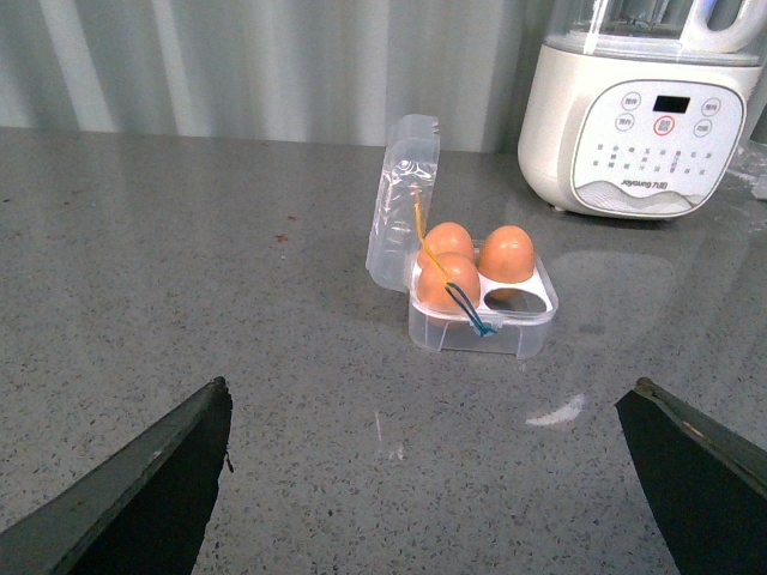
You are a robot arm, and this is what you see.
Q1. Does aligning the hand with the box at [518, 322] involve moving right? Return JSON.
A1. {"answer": true}

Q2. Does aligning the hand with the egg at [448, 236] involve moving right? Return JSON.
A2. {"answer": true}

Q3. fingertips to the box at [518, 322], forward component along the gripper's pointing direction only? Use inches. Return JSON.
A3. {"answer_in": 7.1}

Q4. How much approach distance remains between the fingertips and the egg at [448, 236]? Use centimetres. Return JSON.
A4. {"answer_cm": 24.4}

